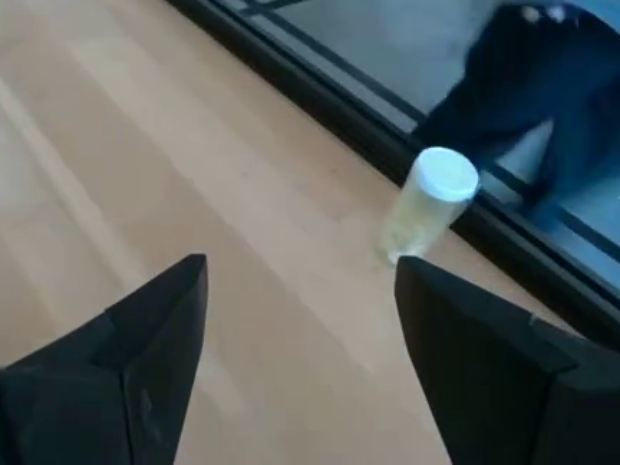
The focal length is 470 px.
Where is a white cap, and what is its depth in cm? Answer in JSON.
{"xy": [445, 171], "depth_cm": 20.0}
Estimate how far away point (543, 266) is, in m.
0.234
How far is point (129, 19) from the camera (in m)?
0.363
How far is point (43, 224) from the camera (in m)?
0.228
